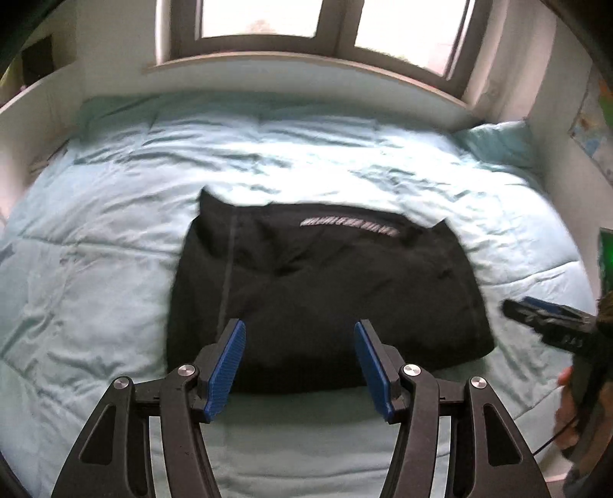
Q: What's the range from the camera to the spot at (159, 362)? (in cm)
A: 30.0 cm
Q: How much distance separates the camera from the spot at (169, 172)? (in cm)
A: 56.3 cm
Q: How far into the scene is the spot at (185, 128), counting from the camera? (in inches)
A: 26.5 in
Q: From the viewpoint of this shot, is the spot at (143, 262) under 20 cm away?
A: No
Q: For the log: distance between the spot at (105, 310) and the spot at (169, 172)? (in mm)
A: 419 mm
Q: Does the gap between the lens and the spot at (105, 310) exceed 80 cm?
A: No
